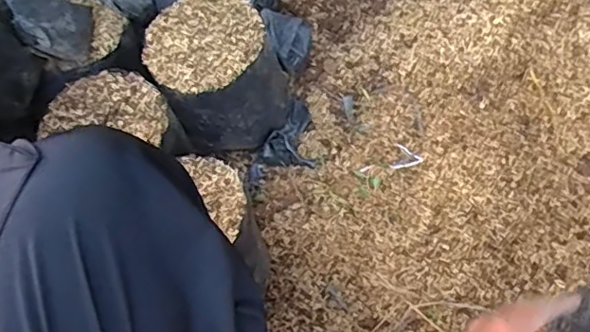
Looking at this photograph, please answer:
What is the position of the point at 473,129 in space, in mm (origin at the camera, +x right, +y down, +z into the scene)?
(237, -49, 729)

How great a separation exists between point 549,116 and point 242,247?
0.47 m

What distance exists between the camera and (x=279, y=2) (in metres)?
0.96

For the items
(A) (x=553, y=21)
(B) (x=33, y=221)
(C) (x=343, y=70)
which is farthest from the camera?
(C) (x=343, y=70)

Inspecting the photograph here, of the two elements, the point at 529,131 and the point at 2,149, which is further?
the point at 529,131

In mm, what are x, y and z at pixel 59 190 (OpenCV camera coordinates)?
(-125, 13, 300)

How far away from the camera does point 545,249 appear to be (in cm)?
69.7

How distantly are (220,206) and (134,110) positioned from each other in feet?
0.57

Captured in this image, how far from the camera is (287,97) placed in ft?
2.62

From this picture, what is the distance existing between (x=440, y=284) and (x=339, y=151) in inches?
8.66

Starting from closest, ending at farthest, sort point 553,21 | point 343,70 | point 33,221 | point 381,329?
point 33,221 < point 381,329 < point 553,21 < point 343,70

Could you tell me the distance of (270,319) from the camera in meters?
0.68

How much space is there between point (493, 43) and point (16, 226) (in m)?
0.62

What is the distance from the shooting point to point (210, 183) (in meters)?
0.61

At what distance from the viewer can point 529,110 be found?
75.3 centimetres

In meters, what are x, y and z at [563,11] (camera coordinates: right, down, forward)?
(0.369, -0.212, 0.750)

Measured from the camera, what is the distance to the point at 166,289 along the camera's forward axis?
1.064 feet

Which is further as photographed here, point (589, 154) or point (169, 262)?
point (589, 154)

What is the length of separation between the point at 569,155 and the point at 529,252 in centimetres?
16.6

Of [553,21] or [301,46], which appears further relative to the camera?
[301,46]

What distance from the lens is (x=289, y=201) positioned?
729mm

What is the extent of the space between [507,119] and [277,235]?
347 mm

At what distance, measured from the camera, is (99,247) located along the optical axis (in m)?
0.31
